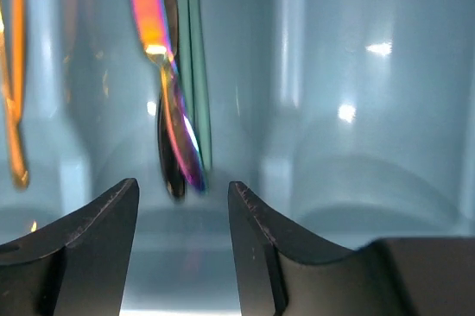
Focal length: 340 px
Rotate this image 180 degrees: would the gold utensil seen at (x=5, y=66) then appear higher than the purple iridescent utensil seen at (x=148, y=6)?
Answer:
yes
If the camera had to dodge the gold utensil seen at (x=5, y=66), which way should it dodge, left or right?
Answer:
right
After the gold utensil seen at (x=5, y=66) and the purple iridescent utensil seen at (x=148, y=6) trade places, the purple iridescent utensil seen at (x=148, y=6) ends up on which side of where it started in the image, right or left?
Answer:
left
